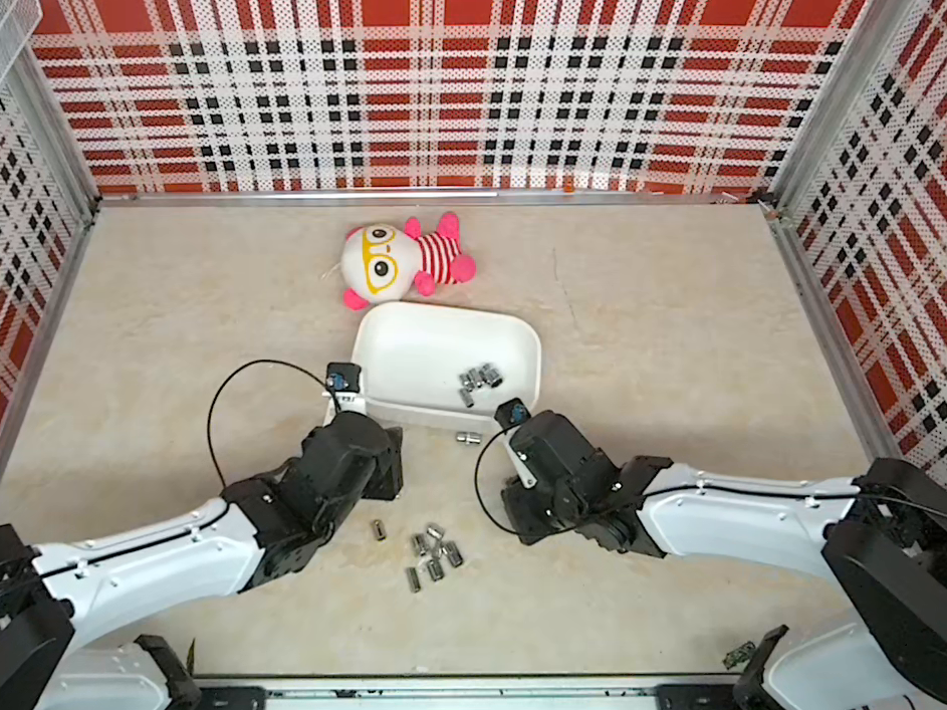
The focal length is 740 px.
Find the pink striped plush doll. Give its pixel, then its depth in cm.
(381, 262), 105.4 cm
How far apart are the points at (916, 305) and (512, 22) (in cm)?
65.8
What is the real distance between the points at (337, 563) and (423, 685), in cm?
15.9
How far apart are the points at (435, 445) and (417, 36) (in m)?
0.573
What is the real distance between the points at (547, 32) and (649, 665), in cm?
81.4
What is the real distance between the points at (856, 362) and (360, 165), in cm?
83.1
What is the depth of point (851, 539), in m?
0.460
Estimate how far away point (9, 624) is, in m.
0.473
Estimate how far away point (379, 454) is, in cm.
65.8
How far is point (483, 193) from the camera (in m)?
1.304
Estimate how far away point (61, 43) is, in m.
1.053
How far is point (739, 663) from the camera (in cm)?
70.3
